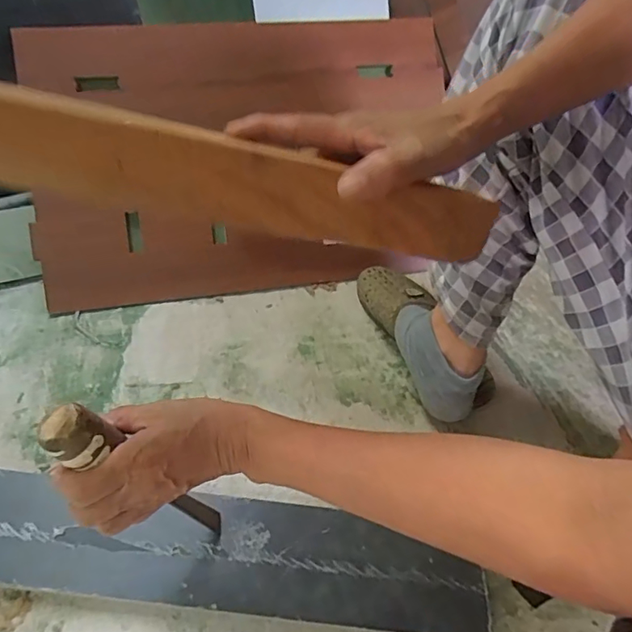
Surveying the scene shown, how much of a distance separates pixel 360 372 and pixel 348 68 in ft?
1.39

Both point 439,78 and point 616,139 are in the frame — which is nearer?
point 616,139

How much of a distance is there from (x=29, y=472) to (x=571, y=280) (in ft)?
1.77

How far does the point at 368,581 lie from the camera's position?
47.0 centimetres

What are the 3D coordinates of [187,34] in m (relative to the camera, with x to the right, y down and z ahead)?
(-0.165, -0.364, 0.603)

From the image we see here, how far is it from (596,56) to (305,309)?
1.452 ft

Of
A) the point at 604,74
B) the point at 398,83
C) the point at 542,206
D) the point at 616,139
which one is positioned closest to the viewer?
the point at 604,74

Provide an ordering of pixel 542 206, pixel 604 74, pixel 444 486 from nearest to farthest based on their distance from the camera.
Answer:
pixel 444 486 → pixel 604 74 → pixel 542 206

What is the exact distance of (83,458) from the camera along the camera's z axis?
30.2 centimetres

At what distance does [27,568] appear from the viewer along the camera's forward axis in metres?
0.45

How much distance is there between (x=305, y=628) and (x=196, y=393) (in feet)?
0.84

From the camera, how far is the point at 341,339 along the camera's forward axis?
0.65 meters

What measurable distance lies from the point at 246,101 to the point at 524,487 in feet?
1.90

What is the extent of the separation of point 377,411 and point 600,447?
25.5 cm

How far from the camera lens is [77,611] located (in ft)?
1.45

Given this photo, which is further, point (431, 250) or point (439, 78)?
point (439, 78)

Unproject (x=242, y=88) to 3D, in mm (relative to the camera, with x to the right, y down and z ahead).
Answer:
(-101, -310, 646)

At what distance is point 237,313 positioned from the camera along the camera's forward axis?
658mm

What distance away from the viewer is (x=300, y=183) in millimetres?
260

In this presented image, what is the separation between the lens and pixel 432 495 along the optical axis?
0.28 m

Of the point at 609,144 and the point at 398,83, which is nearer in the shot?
the point at 609,144

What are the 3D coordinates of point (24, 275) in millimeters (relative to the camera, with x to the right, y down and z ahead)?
(-400, -55, 652)

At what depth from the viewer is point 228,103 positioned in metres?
0.65
